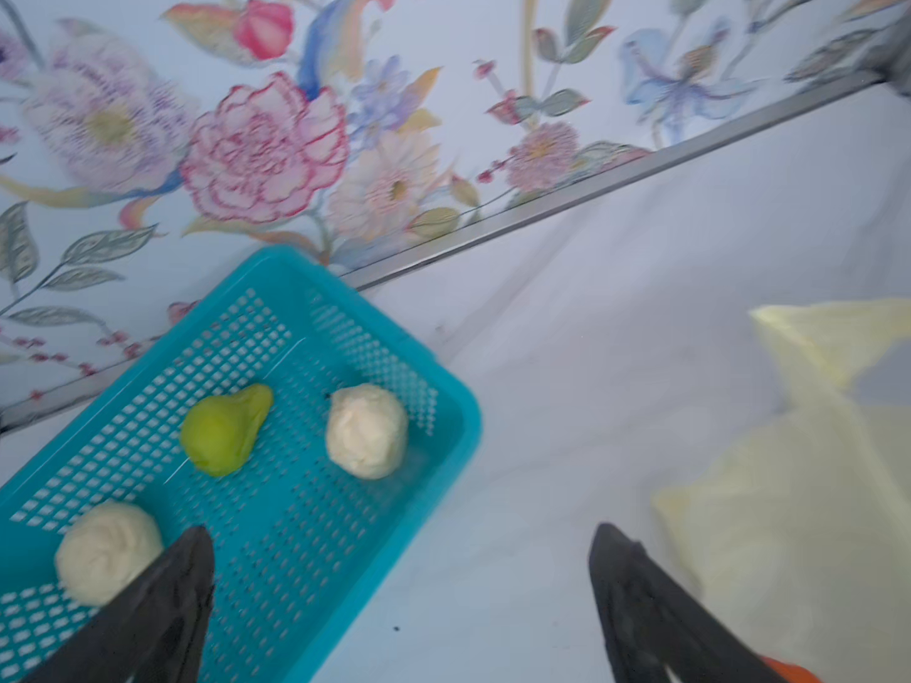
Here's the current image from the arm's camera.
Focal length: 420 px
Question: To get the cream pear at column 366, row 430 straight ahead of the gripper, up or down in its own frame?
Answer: down

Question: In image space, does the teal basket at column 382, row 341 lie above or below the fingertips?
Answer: above

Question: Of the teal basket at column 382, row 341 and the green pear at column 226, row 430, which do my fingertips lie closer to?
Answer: teal basket

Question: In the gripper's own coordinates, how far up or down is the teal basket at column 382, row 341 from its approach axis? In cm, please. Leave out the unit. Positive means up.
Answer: -8.5

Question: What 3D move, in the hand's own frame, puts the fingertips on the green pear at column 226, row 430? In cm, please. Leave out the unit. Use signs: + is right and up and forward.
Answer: (-15.4, -16.5, 22.2)

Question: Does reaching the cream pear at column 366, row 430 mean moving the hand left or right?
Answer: left

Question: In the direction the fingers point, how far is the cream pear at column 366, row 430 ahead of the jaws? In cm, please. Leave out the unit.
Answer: 19.5

